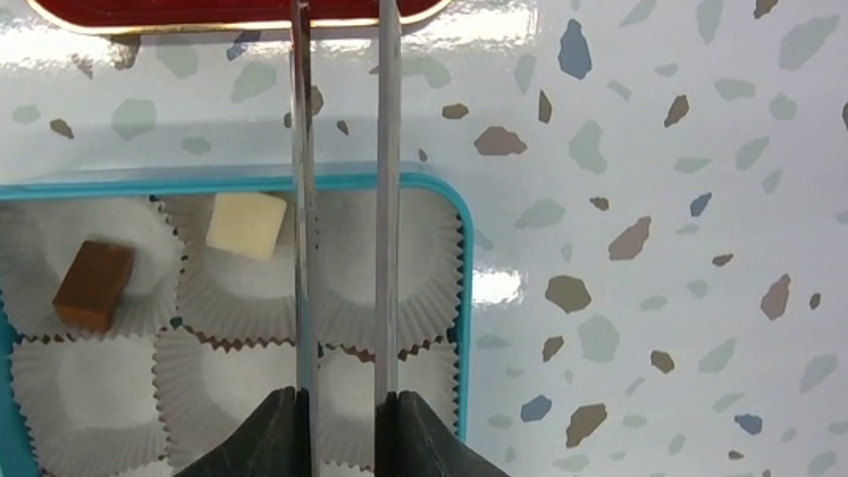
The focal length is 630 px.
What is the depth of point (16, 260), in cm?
25.4
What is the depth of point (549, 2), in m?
0.238
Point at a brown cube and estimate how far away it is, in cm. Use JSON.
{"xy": [84, 301], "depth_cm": 24.2}
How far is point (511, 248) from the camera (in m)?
0.270
